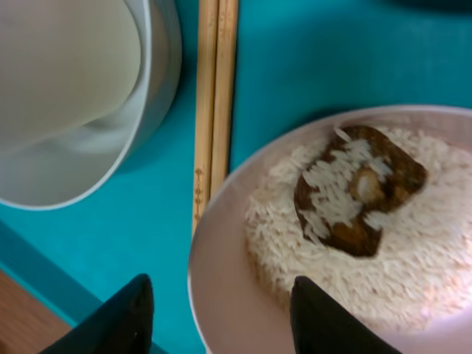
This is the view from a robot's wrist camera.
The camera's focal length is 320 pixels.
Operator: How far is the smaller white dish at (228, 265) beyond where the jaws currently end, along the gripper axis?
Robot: About 1.0 inches.
